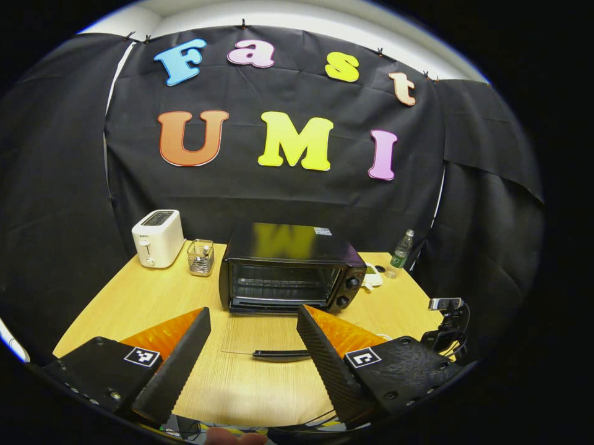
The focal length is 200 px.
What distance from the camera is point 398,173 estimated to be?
85.7 cm

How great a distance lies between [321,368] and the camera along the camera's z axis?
8.5cm

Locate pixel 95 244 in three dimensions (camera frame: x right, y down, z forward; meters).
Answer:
(-0.802, 0.098, 0.480)

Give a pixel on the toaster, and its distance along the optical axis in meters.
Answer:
(156, 237), 0.451 meters

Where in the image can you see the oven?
[291, 269]

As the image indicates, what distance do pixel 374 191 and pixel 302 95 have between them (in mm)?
595

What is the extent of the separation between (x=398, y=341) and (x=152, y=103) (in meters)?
1.014

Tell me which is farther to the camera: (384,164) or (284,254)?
(384,164)

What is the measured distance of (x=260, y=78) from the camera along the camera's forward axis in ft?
2.091

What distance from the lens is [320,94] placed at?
2.362ft

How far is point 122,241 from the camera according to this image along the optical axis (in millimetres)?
644

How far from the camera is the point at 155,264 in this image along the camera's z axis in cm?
47.4

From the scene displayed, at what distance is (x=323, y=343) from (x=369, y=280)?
1.892 ft

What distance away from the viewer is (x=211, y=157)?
2.338 feet

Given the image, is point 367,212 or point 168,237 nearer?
point 168,237

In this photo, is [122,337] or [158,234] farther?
[158,234]

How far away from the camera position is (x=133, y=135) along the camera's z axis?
1.725 feet

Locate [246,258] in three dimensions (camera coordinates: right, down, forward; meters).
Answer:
(-0.097, 0.079, 0.371)

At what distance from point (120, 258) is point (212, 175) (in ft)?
2.085
